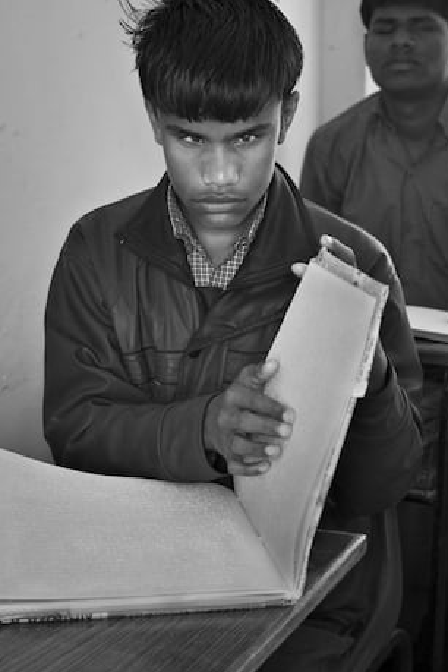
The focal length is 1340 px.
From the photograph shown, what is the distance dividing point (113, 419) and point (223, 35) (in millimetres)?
458

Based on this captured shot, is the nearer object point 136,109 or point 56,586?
point 56,586

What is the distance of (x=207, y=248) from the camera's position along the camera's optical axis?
167 cm

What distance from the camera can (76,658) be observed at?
3.79 ft

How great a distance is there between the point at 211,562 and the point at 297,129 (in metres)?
2.72

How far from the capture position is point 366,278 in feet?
4.13

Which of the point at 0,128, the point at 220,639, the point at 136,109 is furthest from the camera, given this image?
the point at 136,109

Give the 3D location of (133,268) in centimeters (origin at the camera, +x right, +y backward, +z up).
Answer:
(-11, -167, 8)

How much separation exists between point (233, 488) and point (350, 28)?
2.61m

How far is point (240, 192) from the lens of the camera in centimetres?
156

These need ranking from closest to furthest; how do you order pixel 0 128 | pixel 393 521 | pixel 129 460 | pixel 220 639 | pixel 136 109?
pixel 220 639 < pixel 129 460 < pixel 393 521 < pixel 0 128 < pixel 136 109

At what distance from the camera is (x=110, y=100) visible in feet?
8.98

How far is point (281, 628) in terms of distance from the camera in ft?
3.93

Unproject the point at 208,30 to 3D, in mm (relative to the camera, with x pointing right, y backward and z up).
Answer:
(-18, -1561, 352)

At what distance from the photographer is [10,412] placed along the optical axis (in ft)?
8.06

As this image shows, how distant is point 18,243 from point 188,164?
94cm

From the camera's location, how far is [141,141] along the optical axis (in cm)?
289

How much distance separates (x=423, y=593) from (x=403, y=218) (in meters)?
0.86

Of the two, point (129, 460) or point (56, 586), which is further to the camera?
point (129, 460)

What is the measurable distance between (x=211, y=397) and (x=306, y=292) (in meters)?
0.19

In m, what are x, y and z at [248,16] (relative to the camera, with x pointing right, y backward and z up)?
(0.03, -1.58, 0.37)

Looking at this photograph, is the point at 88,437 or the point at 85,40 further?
the point at 85,40

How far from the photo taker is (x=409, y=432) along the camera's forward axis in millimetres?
1561
